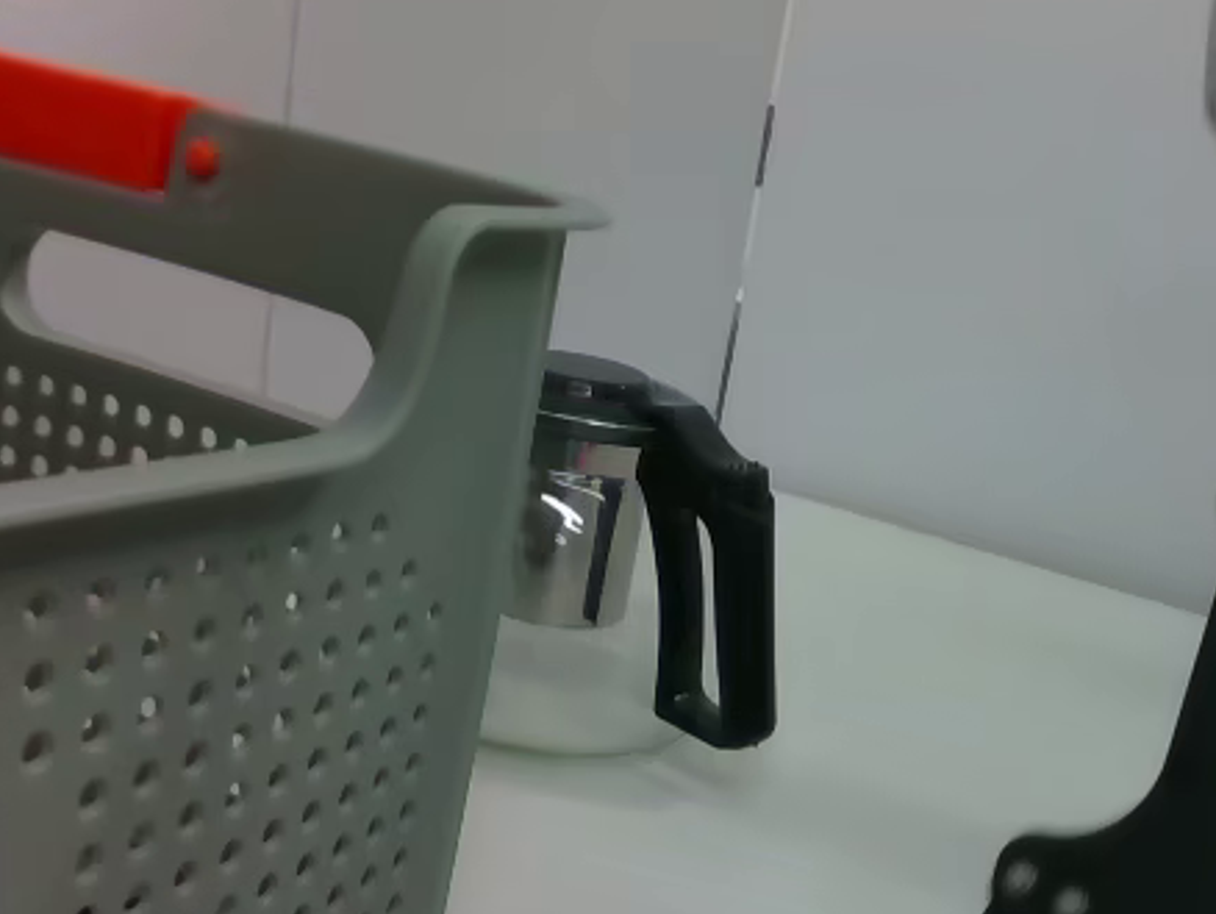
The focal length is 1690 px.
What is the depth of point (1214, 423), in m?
0.89
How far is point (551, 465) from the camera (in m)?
0.53
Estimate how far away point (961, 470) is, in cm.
94.0
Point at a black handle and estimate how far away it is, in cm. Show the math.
Pixel: (692, 473)
Edge pixels: (698, 403), (726, 749)
Size in pixels = sqrt((726 - 698)**2 + (749 - 403)**2) = 347 px
Real size ~ 11.0 cm
Distance from the camera = focal length * real size / size in pixels = 1690 * 11.0 / 347 = 53.6 cm
